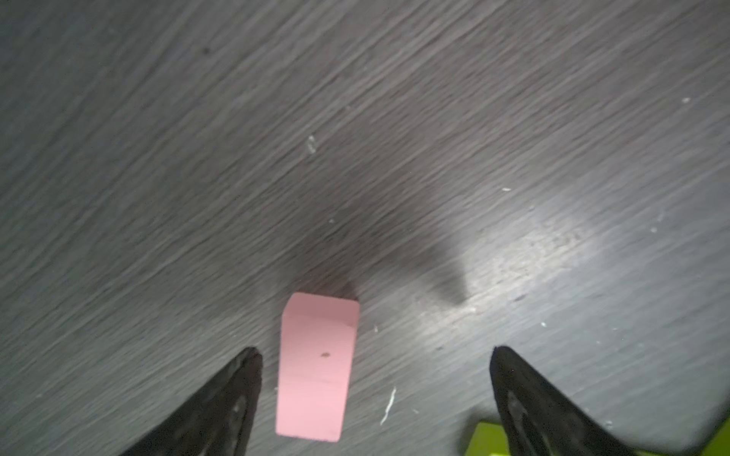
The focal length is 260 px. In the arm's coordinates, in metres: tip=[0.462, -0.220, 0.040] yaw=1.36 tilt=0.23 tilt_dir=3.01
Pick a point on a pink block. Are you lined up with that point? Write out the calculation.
Pink block: pixel (316, 371)
Where the gripper would land: (372, 331)
Error right in the picture ≈ -0.021 m
Error up in the picture ≈ -0.004 m
Picture right, in the arm's axes = (cos(yaw), sin(yaw)) = (cos(1.36), sin(1.36)) = (0.209, 0.978)
Picture up, in the arm's axes = (-sin(yaw), cos(yaw)) = (-0.978, 0.209)
Move = error right × picture right + error up × picture up = -0.021 × (0.209, 0.978) + (-0.004) × (-0.978, 0.209) = (0.000, -0.021) m
New position = tip + move = (0.462, -0.220) + (0.000, -0.021) = (0.462, -0.241) m
Distance to move = √(0.000² + (-0.021)²) = 0.021 m
Lined up (within 0.02 m)? 0.021 ≥ 0.02, so no
